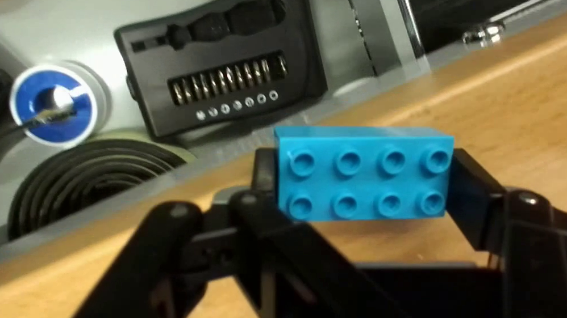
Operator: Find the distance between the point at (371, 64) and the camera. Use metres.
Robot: 0.310 metres
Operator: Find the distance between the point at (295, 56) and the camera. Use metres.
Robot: 0.293 metres
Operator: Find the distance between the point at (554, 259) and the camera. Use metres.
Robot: 0.089 metres
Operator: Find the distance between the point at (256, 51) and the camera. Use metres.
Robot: 0.293 metres
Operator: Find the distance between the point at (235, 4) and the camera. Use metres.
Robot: 0.283 metres
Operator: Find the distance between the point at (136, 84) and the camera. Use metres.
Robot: 0.291 metres
